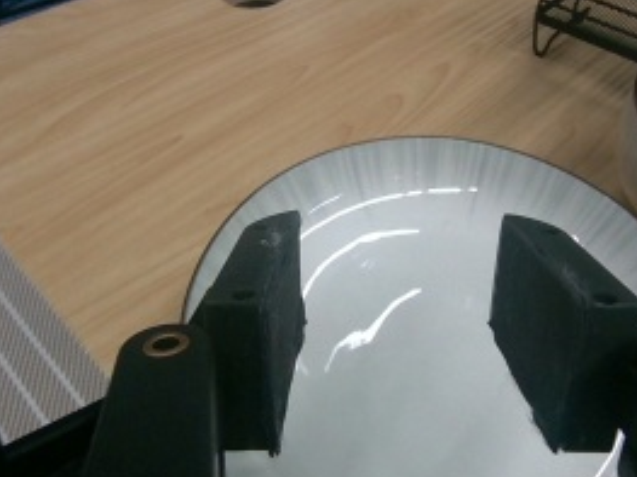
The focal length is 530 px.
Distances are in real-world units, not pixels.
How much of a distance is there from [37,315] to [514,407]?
19.2 cm

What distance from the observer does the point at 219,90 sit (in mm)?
325

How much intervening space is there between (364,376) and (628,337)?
0.131 metres

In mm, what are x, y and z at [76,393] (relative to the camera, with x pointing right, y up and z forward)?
(-90, -58, 201)

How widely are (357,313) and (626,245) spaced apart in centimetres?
10.8

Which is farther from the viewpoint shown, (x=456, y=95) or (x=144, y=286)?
(x=456, y=95)

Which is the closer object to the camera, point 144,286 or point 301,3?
point 144,286

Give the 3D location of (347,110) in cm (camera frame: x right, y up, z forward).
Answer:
(1.8, 7.6, 31.0)

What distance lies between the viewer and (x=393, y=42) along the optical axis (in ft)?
1.178

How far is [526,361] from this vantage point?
0.274 feet

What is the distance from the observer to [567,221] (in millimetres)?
213

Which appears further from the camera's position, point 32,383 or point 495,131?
point 495,131

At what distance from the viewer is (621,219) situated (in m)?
0.200

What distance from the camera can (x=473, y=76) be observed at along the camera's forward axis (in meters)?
0.331

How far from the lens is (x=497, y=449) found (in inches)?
6.77

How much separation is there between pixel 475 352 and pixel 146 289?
140 millimetres

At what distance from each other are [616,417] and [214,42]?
1.149ft

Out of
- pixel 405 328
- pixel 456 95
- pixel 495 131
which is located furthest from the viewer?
pixel 456 95

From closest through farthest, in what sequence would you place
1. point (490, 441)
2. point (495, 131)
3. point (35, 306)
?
point (490, 441)
point (35, 306)
point (495, 131)

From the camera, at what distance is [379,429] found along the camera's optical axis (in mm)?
176

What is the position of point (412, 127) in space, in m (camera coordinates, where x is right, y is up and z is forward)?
(0.055, 0.064, 0.299)

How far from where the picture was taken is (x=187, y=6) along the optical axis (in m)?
0.397

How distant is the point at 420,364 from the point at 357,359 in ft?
0.077
